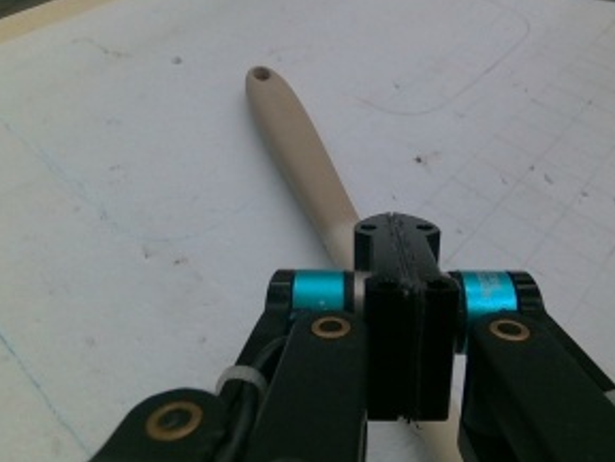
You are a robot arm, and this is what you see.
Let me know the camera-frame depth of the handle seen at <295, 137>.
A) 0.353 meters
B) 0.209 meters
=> B) 0.209 meters
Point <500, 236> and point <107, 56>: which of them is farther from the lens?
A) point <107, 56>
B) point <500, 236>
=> A) point <107, 56>
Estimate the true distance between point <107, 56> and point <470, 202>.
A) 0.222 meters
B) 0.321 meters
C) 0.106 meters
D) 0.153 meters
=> A) 0.222 meters
